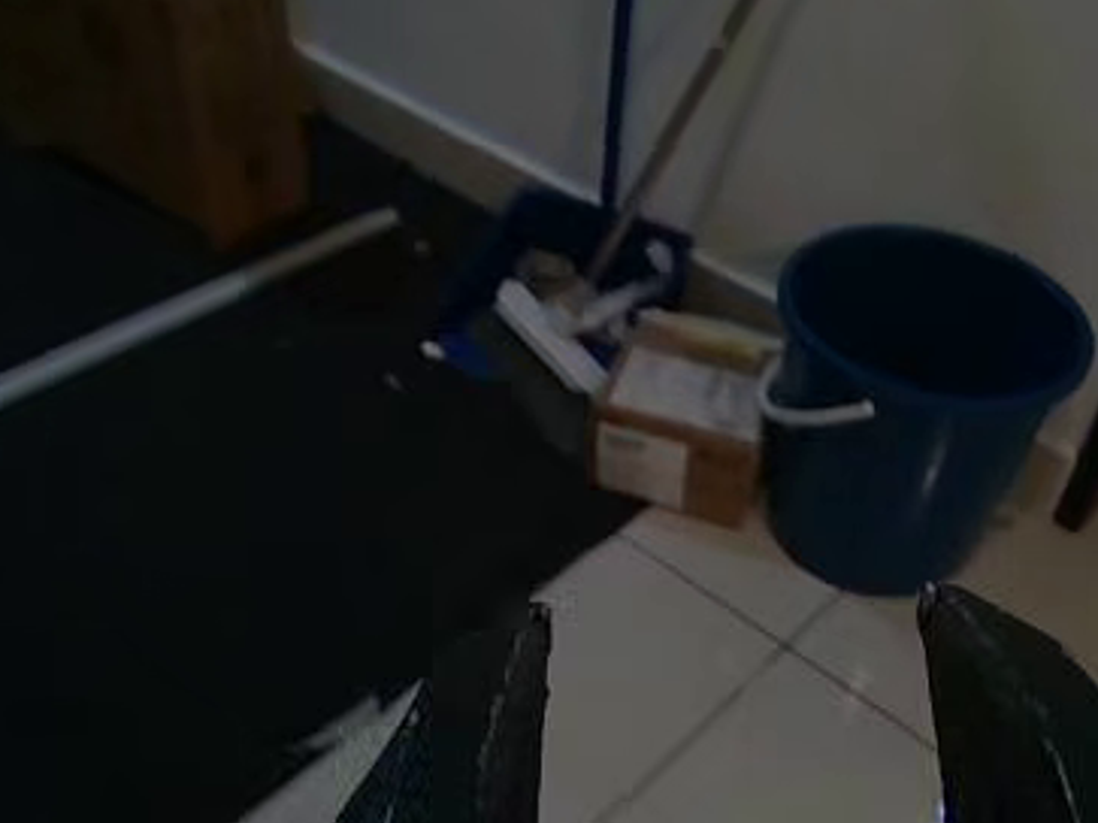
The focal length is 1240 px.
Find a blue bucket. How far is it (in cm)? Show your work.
Location: (857, 500)
Opposite edges: (787, 332), (1015, 480)
Size in pixels = sqrt((1015 - 787)^2 + (480 - 332)^2) = 272 px
Actual size ≈ 23.4 cm
Depth = focal length * actual size / size in pixels = 1240 * 23.4 / 272 = 106.7 cm
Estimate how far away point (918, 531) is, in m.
1.079
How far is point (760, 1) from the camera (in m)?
1.168
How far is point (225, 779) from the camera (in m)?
0.933
